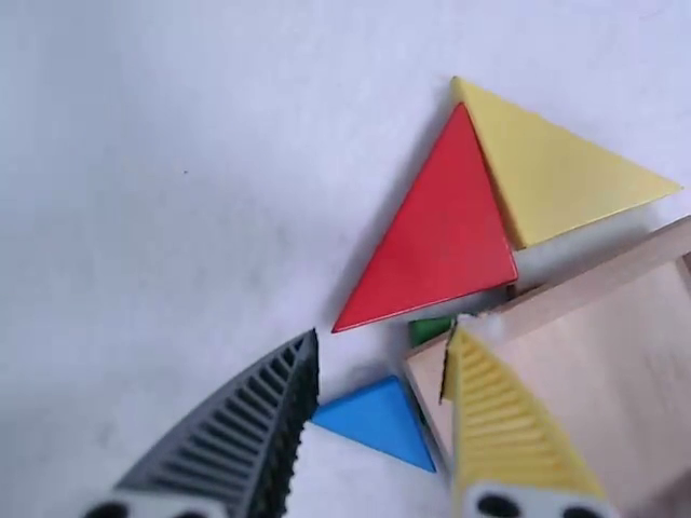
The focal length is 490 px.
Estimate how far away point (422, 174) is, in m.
0.17
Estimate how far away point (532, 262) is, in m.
0.18
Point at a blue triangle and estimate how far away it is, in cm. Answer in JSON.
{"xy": [379, 419], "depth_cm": 16.0}
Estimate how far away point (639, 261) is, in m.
0.17
